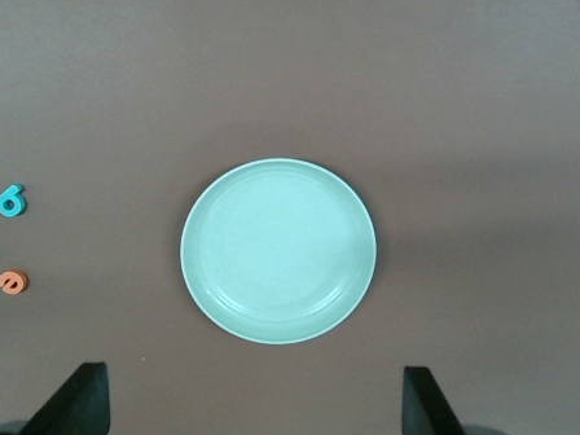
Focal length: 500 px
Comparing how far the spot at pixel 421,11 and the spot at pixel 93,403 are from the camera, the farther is the spot at pixel 421,11.
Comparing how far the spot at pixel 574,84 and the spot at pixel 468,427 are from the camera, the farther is the spot at pixel 468,427.
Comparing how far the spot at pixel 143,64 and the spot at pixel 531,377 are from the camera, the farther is the spot at pixel 531,377.
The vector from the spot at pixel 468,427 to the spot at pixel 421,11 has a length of 18.5 inches.
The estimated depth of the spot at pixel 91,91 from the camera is 19.1 inches.
